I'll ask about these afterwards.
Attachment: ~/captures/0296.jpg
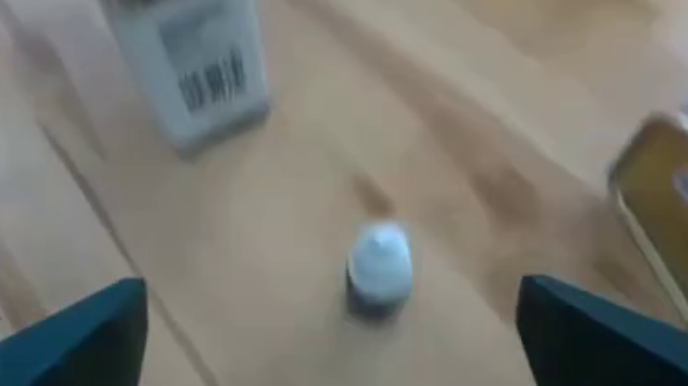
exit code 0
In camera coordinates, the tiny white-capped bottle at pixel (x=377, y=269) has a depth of 17.1 centimeters.
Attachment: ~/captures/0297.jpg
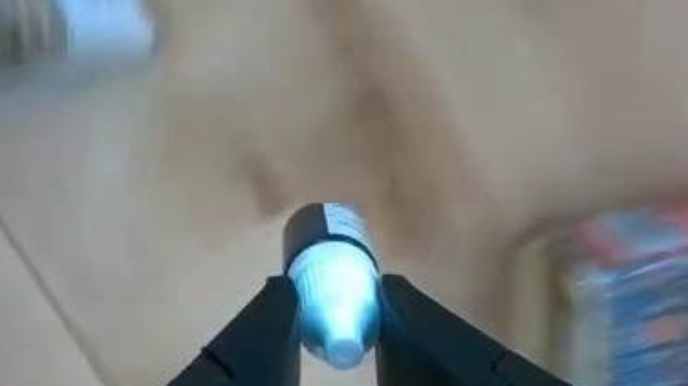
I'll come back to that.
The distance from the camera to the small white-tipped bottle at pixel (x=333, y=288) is 10.0 centimeters.
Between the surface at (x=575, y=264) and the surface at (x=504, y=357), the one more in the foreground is the surface at (x=504, y=357).
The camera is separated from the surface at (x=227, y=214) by 18.6 centimeters.
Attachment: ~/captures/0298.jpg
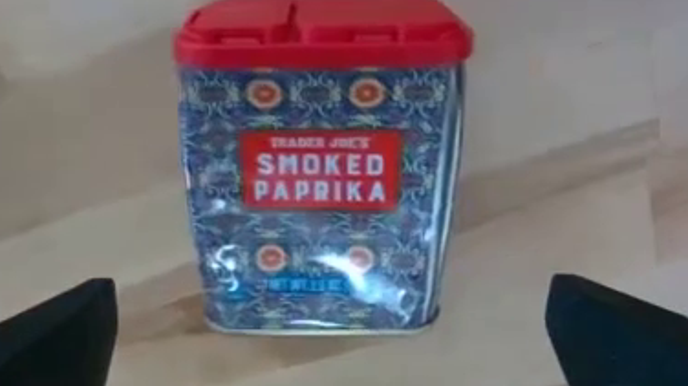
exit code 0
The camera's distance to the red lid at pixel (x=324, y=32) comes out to 13.0 centimeters.
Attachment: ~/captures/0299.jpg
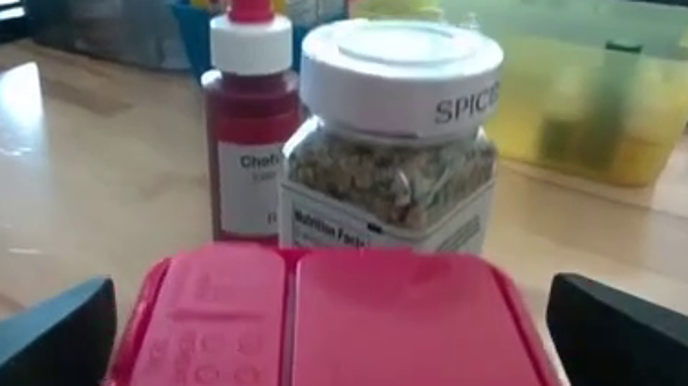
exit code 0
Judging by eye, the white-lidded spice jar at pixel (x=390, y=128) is 12.2 centimeters from the camera.
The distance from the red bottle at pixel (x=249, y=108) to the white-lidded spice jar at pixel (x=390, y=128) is 9.1 centimeters.
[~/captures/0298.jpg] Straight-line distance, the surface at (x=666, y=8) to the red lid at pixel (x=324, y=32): 10.5 centimeters.
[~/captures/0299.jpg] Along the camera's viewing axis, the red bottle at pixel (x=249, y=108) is 20.2 centimeters out.
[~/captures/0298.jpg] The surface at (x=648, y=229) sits 20.7 centimeters from the camera.
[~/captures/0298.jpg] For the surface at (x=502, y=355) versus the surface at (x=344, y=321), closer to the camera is the surface at (x=344, y=321).
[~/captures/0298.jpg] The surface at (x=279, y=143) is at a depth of 14.0 centimeters.
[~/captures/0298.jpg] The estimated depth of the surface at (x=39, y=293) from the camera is 21.1 centimeters.
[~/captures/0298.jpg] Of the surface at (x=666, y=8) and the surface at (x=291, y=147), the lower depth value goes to the surface at (x=291, y=147).
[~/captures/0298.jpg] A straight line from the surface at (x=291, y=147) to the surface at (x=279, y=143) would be 0.3 centimeters long.
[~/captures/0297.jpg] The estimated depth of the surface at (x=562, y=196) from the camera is 19.1 centimeters.
